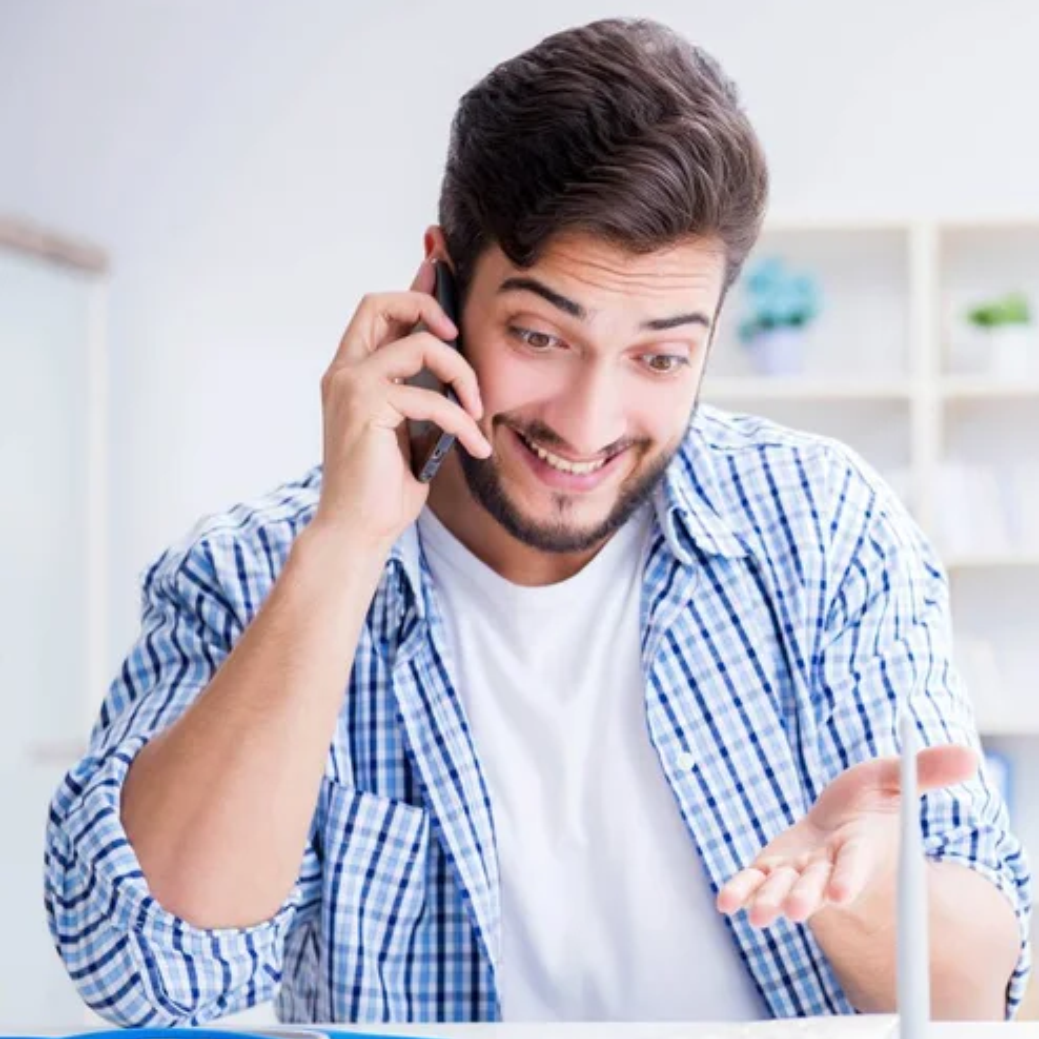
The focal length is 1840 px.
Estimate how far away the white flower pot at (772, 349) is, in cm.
408.6
